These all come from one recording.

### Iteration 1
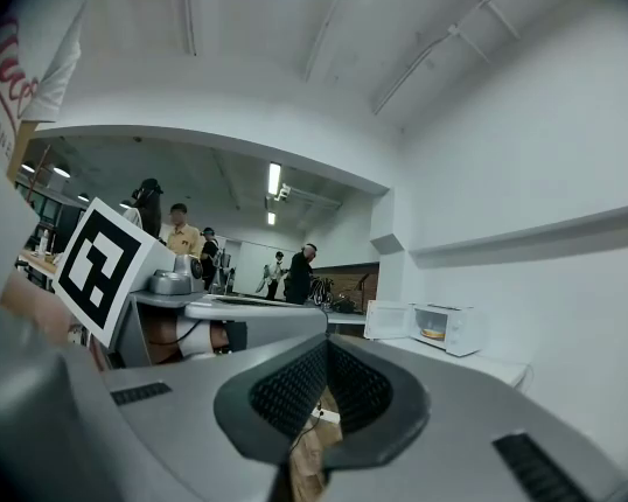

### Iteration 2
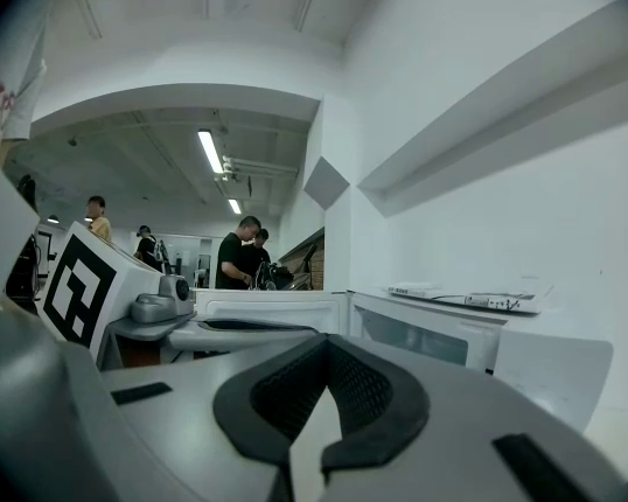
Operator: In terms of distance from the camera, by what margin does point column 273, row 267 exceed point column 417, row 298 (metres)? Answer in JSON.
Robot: {"answer_m": 1.53}
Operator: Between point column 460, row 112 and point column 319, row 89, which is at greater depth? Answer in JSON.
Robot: {"answer": "point column 319, row 89"}
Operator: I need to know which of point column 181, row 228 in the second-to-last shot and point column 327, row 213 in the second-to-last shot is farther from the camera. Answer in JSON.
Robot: {"answer": "point column 327, row 213 in the second-to-last shot"}
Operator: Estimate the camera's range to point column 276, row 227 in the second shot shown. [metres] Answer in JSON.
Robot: {"answer_m": 5.58}
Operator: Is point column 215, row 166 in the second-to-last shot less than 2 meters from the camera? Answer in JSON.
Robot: {"answer": false}
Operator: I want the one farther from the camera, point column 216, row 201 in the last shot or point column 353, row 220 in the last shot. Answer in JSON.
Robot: {"answer": "point column 216, row 201 in the last shot"}
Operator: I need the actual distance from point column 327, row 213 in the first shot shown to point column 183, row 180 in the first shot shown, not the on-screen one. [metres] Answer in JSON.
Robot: {"answer_m": 4.74}
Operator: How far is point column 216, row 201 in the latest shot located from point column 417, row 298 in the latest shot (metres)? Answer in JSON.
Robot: {"answer_m": 6.30}
